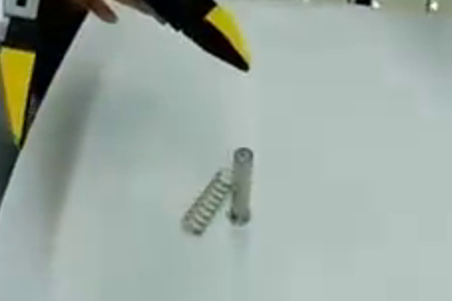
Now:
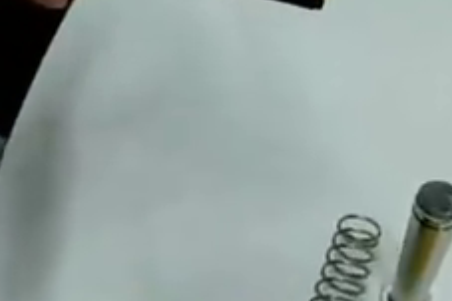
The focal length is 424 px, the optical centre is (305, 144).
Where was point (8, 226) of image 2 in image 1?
[41, 151]
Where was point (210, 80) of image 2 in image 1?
[170, 94]
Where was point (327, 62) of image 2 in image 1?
[239, 96]
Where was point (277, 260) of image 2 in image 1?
[185, 187]
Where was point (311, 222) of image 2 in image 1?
[205, 174]
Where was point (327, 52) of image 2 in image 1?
[241, 90]
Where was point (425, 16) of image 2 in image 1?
[311, 77]
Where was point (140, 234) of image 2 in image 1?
[119, 165]
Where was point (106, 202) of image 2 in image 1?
[103, 147]
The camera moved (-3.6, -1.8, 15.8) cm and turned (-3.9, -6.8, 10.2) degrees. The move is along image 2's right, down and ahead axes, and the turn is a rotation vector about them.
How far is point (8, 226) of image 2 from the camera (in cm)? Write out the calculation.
Match in image 1: (41, 151)
Lens distortion: too large to triangulate
Estimated depth ≈ 15.7 cm
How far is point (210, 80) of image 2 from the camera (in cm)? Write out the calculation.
Match in image 1: (170, 94)
Lens distortion: too large to triangulate
Estimated depth ≈ 22.1 cm
